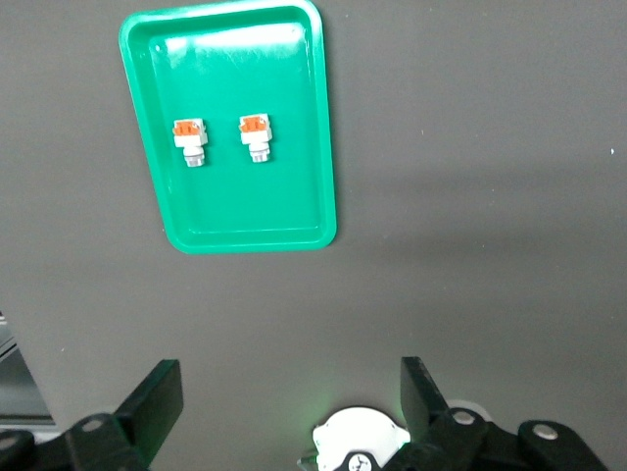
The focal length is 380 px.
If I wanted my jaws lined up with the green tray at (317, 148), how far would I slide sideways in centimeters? right: 1 cm
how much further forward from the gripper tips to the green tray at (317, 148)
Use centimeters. around 38 cm
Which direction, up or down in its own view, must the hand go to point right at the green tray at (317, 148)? up
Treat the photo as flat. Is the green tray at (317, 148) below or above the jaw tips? above
